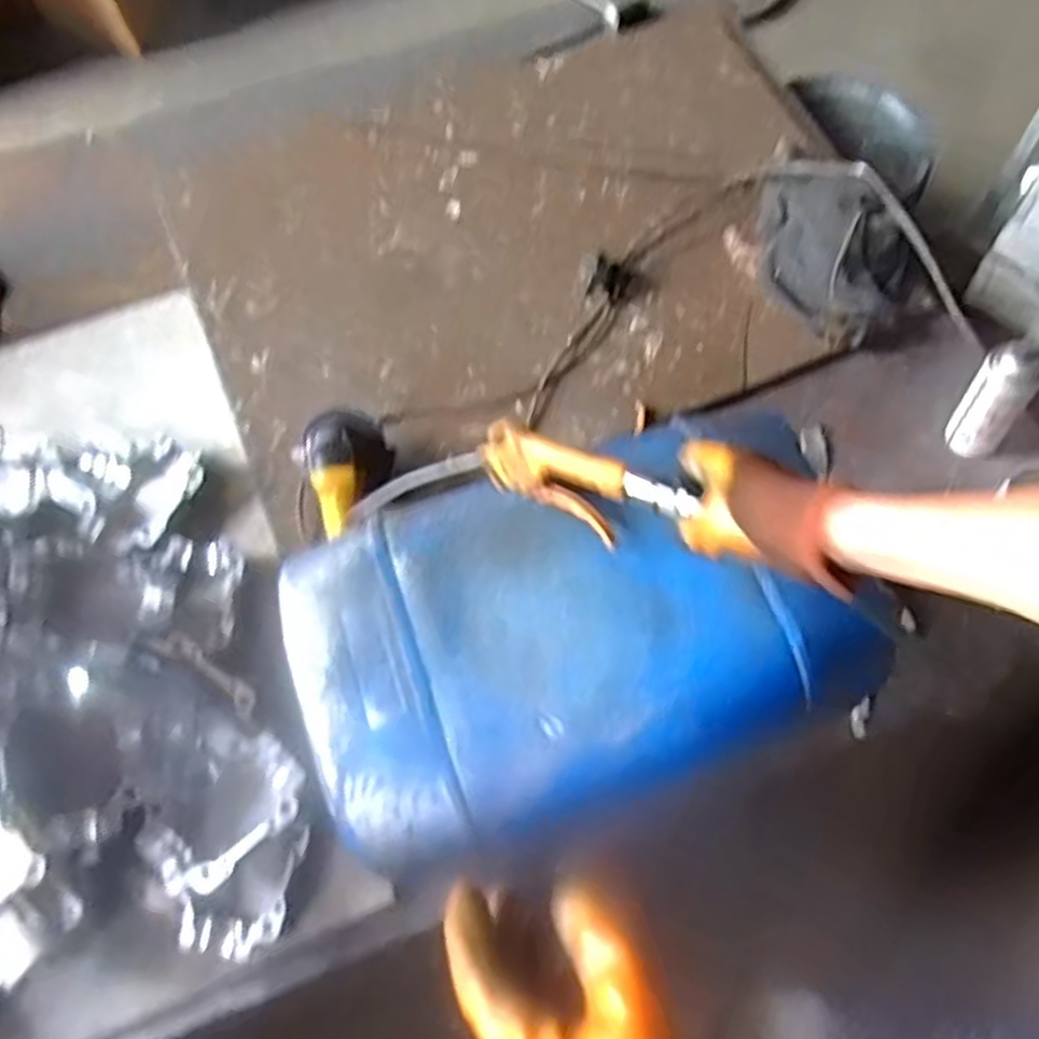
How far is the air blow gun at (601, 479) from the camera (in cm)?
63.8
